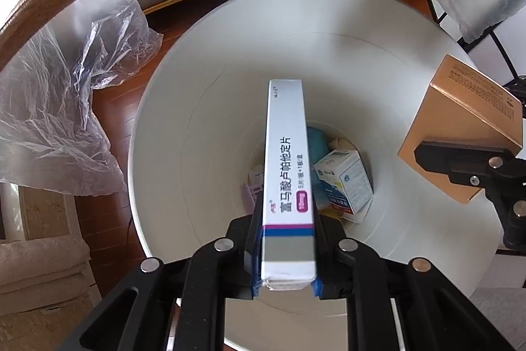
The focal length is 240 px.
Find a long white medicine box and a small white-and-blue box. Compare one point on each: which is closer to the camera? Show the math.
Long white medicine box: pixel (286, 169), depth ≈ 8.4 cm
Small white-and-blue box: pixel (345, 180), depth ≈ 28.7 cm
Compare the depths: 8.4 < 28.7
Closer to the camera: long white medicine box
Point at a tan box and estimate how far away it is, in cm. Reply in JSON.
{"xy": [462, 139], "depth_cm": 9.3}
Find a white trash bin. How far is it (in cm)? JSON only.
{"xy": [192, 130], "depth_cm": 18.1}
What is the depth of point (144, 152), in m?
0.126
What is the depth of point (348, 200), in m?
0.293
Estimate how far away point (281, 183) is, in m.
0.081
